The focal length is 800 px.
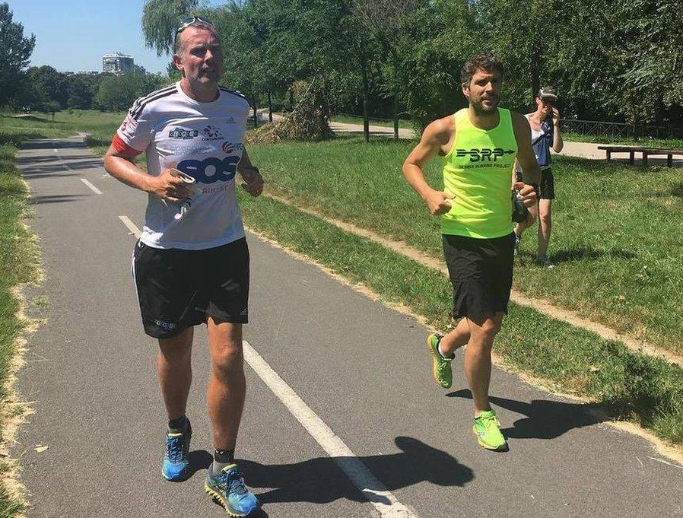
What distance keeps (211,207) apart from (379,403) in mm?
2034

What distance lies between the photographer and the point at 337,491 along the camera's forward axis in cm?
393

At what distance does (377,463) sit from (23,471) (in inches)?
72.4

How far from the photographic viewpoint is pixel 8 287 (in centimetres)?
860

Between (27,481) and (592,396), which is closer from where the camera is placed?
(27,481)

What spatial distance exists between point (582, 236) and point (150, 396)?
22.6 feet

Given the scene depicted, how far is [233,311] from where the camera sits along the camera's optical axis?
3.73 m

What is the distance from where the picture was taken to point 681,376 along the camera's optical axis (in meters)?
5.47

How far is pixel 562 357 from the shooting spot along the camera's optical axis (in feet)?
19.4

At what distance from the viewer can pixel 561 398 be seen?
5270 mm

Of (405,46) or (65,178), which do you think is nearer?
(65,178)

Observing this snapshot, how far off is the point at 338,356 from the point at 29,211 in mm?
11184

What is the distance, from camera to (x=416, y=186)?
15.2 feet

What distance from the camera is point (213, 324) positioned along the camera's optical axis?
3.75m

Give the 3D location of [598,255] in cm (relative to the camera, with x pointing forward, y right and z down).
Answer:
(942, 303, -4)

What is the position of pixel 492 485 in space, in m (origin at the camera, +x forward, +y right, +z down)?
(4.00, 0.76, 1.13)

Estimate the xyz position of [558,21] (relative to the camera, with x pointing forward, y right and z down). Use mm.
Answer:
(20122, 5436, -5940)

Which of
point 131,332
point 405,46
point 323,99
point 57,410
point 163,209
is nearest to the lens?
point 163,209

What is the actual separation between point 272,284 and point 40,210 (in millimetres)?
8630

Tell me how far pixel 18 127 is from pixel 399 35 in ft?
171

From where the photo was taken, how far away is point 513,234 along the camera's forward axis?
186 inches

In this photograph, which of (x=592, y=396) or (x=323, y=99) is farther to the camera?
(x=323, y=99)

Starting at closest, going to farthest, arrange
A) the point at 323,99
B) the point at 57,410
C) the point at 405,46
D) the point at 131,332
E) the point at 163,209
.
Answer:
the point at 163,209 < the point at 57,410 < the point at 131,332 < the point at 405,46 < the point at 323,99
